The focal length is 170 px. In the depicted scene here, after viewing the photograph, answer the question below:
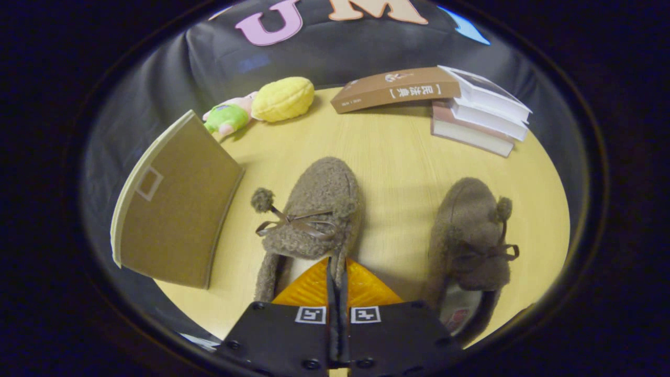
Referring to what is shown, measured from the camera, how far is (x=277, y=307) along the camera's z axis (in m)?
0.066

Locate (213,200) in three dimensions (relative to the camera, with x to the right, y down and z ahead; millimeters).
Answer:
(-209, 10, 230)

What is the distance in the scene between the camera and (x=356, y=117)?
12.88 inches

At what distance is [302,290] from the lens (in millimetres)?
92

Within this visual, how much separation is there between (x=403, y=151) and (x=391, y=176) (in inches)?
2.42

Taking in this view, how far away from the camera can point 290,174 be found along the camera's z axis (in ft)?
0.905

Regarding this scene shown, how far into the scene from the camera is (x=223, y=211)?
25.5 cm

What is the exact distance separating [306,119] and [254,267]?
0.363 m

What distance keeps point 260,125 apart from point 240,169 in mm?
195

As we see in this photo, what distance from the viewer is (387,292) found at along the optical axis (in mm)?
87

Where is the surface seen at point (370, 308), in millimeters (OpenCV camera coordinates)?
(16, 65, 67)

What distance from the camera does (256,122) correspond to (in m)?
0.419

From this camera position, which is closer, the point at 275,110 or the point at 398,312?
the point at 398,312

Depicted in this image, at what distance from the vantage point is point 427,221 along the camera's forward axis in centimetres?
19.1

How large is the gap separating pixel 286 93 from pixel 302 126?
0.333ft

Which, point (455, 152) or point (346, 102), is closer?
point (455, 152)

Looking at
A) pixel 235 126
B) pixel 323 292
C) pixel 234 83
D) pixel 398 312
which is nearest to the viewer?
pixel 398 312

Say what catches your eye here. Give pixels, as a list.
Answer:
- box lid (175, 210)
